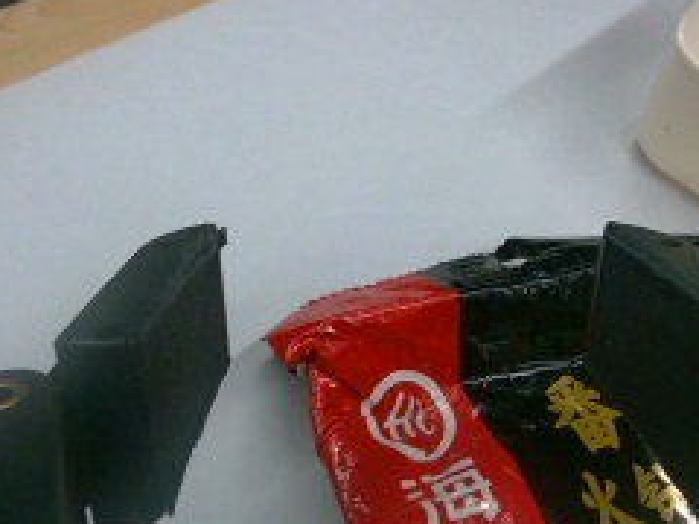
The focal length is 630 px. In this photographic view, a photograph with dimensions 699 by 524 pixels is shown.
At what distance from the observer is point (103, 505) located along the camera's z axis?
0.078m

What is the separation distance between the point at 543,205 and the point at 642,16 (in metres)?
0.162

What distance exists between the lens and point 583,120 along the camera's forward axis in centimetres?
27.4

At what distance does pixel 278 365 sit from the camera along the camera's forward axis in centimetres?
18.8

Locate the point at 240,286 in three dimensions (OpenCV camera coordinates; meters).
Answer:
(-0.035, 0.008, 0.204)

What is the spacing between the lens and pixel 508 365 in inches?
6.85

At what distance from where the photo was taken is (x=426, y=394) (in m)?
0.162

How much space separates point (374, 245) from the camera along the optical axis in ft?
0.721

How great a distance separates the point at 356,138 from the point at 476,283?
0.322 feet

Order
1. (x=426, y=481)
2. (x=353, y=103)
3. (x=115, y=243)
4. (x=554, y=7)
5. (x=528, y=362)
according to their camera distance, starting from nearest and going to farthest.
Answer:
(x=426, y=481) → (x=528, y=362) → (x=115, y=243) → (x=353, y=103) → (x=554, y=7)

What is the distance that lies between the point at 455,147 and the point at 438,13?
9.4cm

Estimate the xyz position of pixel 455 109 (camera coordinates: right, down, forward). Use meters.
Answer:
(0.045, -0.064, 0.269)

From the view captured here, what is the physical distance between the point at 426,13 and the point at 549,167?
109 mm

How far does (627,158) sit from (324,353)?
174 mm

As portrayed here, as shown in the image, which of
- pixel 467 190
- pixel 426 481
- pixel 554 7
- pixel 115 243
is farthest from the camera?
pixel 554 7

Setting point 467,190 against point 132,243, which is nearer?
point 132,243

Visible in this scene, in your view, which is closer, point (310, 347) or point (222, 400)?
point (310, 347)

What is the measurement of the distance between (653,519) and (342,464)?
7.7 centimetres

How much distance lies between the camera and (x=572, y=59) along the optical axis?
0.987 ft

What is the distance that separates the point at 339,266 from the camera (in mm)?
213

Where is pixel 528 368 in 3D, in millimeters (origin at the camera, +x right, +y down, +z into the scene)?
(51, 30, 175)

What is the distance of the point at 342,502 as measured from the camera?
140 millimetres
